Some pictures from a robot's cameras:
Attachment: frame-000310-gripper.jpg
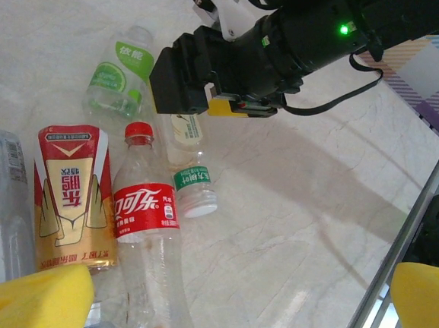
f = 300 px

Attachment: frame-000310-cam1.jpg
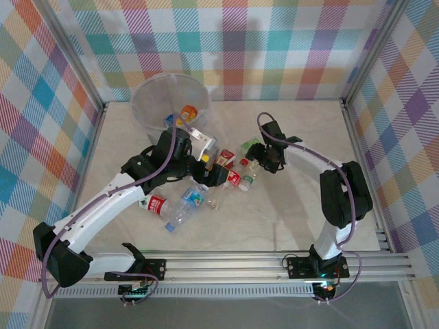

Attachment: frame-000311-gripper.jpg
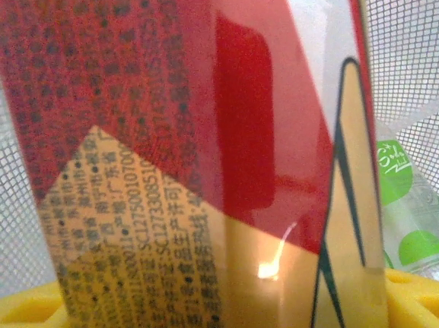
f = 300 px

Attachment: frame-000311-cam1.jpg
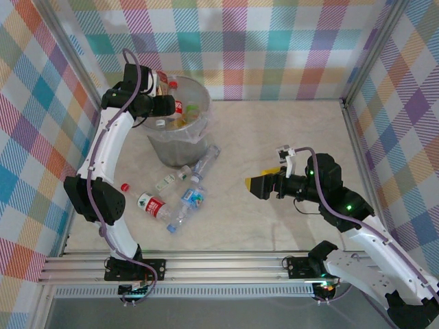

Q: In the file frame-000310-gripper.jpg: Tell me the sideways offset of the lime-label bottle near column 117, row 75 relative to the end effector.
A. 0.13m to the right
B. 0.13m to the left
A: B
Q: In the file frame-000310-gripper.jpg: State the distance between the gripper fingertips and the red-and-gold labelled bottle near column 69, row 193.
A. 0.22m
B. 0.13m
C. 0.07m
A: A
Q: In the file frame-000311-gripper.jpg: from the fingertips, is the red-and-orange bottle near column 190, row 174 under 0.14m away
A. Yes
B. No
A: A
